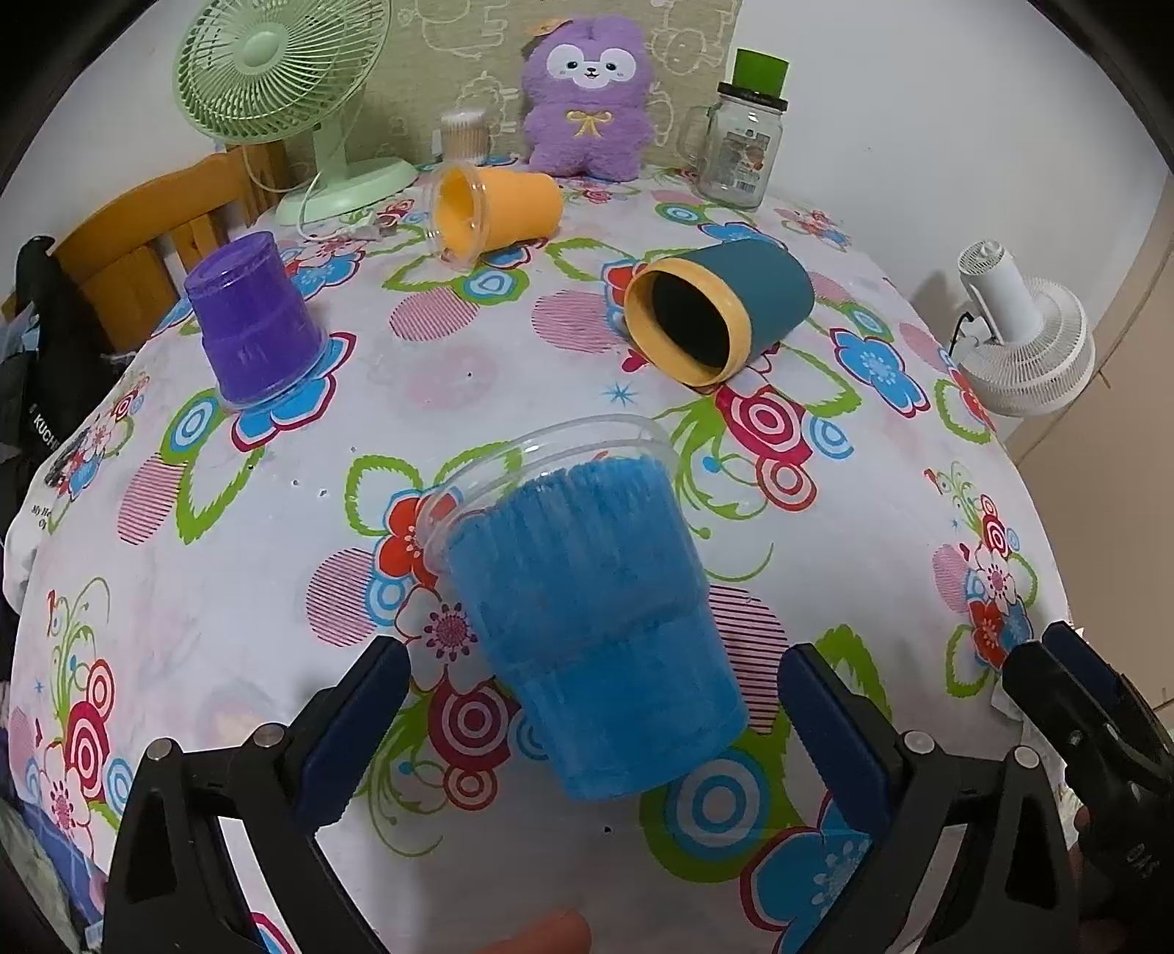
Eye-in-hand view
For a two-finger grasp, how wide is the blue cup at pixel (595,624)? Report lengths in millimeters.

Around 57 millimeters.

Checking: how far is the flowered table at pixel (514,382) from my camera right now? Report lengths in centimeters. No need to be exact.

Around 21 centimeters.

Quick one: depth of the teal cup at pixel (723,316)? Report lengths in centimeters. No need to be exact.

Around 17 centimeters.

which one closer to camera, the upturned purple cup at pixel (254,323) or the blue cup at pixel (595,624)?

The blue cup.

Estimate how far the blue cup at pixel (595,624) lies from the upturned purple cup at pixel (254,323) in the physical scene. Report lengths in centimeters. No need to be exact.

Around 21 centimeters.

